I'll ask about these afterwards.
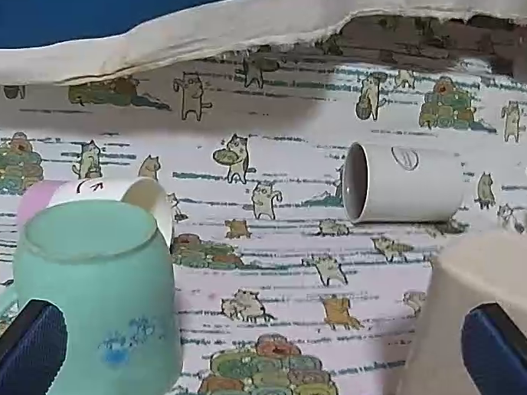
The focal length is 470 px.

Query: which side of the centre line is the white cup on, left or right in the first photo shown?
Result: right
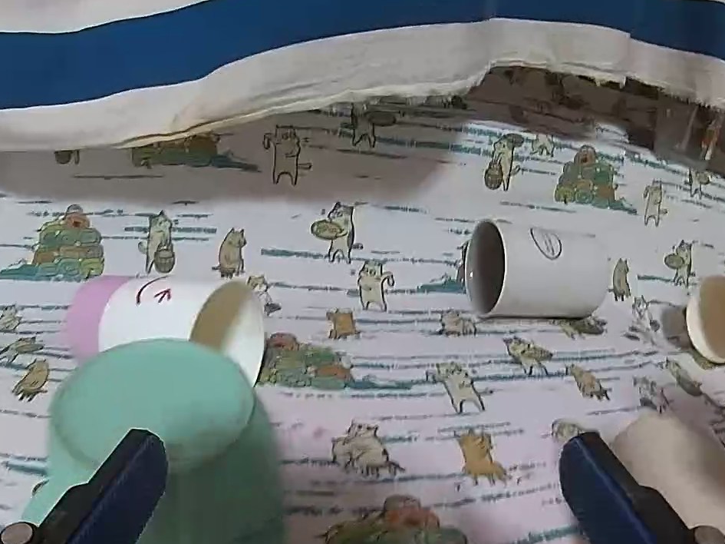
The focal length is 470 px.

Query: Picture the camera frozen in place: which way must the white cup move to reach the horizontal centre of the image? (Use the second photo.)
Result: left
